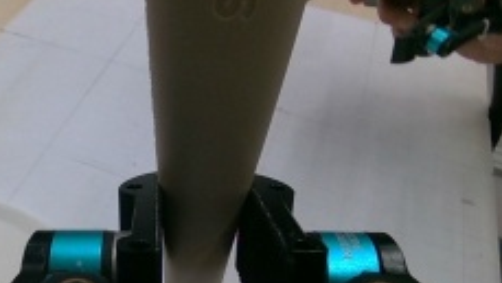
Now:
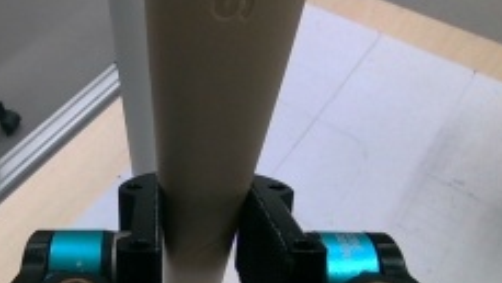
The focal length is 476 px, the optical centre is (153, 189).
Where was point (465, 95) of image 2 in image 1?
hidden
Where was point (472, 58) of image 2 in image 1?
out of view
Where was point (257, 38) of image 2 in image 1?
on the gripper
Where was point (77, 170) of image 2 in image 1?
out of view
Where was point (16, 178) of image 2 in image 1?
out of view
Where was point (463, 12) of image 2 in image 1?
out of view
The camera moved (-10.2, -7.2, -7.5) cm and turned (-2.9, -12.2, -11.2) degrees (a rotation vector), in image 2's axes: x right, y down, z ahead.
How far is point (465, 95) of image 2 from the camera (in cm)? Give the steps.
Same point in image 1: hidden, so can't triangulate
Depth ≈ 58.2 cm
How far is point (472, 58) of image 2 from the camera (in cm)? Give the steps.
Same point in image 1: out of view, so can't triangulate
Depth ≈ 63.6 cm
